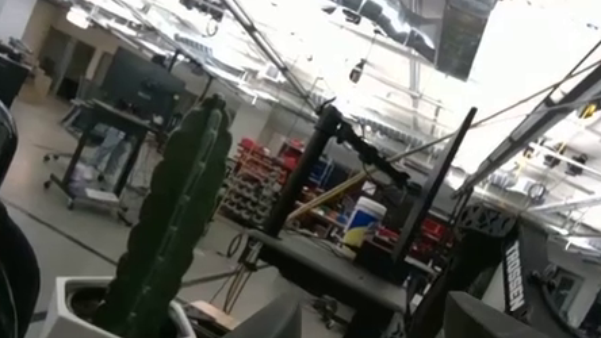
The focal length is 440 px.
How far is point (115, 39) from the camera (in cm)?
433.1
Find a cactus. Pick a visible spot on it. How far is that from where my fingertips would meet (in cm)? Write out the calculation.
Where the fingertips would meet: at (376, 311), depth: about 11.0 cm
Cactus: at (131, 315), depth: about 40.6 cm
Forward = object depth - fingertip depth = 40.6 - 11.0 = 29.6 cm
Right of the fingertips: about -19.9 cm
Down from the fingertips: about 5.6 cm
Distance = sqrt(forward^2 + right^2 + down^2) = sqrt(29.6^2 + (-19.9)^2 + 5.6^2) = 36.1 cm
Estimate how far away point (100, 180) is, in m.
3.357
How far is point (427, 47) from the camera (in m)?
3.497
